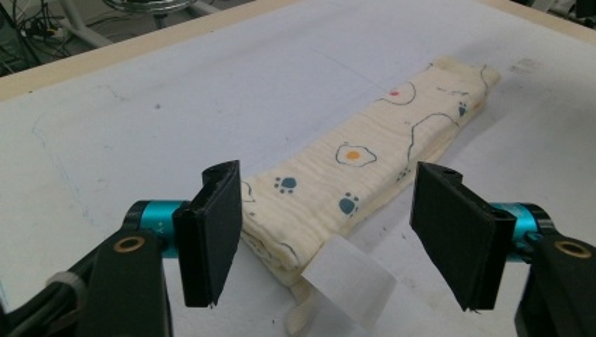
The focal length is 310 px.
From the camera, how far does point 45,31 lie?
146.0 cm

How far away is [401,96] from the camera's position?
28.2cm

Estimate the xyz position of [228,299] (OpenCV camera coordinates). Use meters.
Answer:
(-0.042, 0.078, 0.181)

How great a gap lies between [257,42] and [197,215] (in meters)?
0.35

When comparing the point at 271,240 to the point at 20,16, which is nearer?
the point at 271,240

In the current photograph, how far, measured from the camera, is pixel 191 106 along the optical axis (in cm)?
29.0

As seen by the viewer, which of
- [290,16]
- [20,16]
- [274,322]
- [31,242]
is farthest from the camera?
[20,16]

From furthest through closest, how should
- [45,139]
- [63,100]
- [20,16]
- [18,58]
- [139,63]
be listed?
[20,16] → [18,58] → [139,63] → [63,100] → [45,139]

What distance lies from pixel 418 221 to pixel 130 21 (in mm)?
1882

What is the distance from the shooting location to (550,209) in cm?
23.7

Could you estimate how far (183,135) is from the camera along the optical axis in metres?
0.27

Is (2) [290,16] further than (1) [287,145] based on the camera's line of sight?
Yes

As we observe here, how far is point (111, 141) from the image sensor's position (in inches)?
10.05

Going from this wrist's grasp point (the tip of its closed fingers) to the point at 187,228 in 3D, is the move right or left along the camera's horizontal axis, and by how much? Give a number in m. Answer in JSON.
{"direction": "left", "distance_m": 0.035}

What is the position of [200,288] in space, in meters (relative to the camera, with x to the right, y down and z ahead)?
(-0.023, 0.029, 0.072)

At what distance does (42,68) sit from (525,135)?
19.52 inches

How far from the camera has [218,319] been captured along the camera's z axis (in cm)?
17.3

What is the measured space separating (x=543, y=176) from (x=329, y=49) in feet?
0.84

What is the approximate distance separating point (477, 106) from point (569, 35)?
0.30 meters

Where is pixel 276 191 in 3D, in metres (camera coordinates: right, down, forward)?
(-0.015, 0.015, 0.205)

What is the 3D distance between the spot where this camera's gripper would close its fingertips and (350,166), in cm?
10.7

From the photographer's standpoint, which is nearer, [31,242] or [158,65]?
[31,242]

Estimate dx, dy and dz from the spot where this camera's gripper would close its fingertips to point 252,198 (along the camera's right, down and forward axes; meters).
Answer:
(-0.039, 0.012, 0.084)

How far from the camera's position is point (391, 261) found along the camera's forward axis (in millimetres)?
203

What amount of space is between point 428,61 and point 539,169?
0.583 ft

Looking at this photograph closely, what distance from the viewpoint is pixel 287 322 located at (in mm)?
175

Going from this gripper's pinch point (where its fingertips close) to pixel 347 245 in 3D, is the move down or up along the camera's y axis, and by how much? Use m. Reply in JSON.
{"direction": "down", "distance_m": 0.034}
